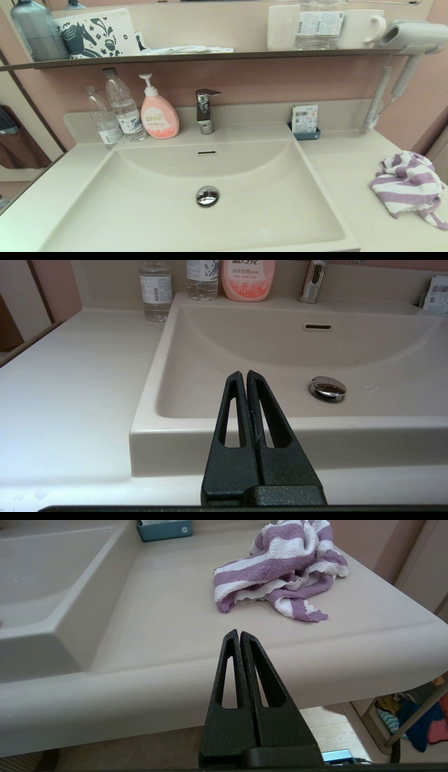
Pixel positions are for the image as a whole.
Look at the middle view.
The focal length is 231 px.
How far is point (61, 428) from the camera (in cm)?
24.7
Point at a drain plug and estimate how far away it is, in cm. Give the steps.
Pixel: (327, 388)
Opposite edges: (310, 384), (344, 394)
Span in the image = sqrt((344 - 310)**2 + (394 - 384)**2) = 35 px
Actual span ~ 6.3 cm
Distance from the camera = focal length * actual span / span in the image = 231 * 6.3 / 35 = 41.6 cm
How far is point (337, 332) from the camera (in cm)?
48.0
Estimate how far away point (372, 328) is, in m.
0.482
